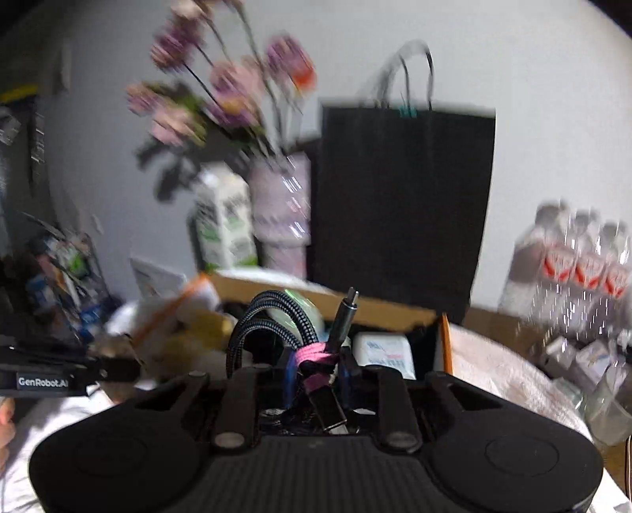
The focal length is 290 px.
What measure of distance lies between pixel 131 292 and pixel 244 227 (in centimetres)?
109.9

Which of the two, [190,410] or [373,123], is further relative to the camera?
[373,123]

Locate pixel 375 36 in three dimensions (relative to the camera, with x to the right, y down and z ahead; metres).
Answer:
(0.095, -0.409, 0.347)

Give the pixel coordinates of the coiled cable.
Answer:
(277,320)

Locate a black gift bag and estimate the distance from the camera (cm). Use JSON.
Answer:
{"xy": [403, 205], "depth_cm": 38.1}

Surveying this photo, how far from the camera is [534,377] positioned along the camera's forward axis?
10.34 inches

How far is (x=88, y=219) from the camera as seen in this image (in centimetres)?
122.9

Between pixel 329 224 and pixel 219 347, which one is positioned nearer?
pixel 219 347

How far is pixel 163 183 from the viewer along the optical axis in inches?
30.54

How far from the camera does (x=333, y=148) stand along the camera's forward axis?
390mm

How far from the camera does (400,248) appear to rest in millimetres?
408

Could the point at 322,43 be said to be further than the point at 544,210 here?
Yes

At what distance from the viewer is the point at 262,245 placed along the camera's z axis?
53.5cm

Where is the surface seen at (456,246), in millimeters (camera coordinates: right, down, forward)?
(184, -51, 360)

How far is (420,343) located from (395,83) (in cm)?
39.7

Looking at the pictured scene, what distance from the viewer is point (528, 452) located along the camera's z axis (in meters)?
0.042

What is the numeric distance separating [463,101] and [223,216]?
435mm

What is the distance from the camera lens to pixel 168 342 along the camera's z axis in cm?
28.8

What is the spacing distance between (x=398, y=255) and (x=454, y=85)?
28.8cm
